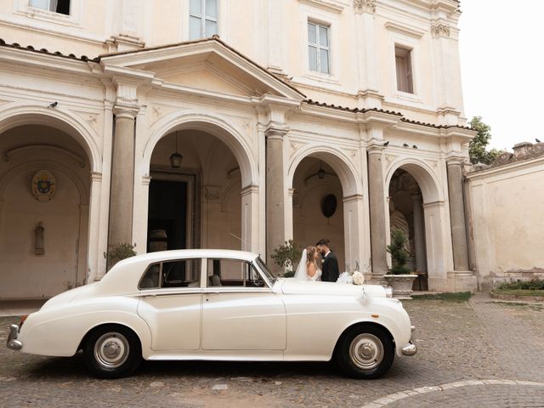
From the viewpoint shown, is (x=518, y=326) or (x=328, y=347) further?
(x=518, y=326)

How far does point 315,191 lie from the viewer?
60.3 ft

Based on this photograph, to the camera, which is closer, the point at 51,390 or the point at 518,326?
the point at 51,390

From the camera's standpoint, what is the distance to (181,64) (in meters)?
11.1

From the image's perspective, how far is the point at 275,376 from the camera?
4715 millimetres

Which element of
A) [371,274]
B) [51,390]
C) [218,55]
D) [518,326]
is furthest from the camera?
[371,274]

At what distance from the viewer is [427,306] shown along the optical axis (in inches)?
426

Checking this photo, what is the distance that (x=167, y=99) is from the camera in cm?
1112

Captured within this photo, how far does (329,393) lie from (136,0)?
10.9 m

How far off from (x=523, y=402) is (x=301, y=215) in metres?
14.1

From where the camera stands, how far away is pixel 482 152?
104 feet

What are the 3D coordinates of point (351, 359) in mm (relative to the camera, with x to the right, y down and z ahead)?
(845, 1659, 4656)

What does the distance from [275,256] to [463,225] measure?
7937 millimetres

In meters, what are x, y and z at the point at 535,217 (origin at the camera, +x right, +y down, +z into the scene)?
(8.25, 0.41, 13.73)

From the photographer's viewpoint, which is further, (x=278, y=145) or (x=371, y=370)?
(x=278, y=145)

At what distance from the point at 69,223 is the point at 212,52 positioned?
6.97 meters

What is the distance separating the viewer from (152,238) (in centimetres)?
1503

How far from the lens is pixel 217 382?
178 inches

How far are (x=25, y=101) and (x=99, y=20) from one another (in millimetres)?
2992

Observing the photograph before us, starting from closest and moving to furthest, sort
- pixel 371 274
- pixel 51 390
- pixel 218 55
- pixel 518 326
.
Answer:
pixel 51 390 < pixel 518 326 < pixel 218 55 < pixel 371 274

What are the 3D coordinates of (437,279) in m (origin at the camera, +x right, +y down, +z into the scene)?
(5.79, 2.64, 15.34)

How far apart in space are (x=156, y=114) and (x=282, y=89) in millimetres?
3471

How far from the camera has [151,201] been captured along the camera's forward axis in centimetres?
1479
